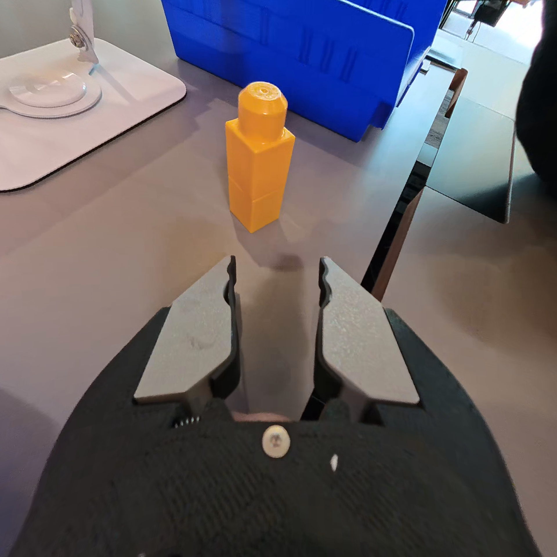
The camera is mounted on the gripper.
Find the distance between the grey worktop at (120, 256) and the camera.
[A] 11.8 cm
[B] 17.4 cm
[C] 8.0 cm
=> B
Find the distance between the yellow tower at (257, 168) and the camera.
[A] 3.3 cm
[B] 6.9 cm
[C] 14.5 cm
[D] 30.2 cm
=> C
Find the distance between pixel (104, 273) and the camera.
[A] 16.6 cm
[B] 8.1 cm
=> A
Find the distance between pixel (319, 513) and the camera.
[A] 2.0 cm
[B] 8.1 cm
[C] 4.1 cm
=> C
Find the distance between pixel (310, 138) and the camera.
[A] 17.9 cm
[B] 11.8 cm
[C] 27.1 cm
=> C
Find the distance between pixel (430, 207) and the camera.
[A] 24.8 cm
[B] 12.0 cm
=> A
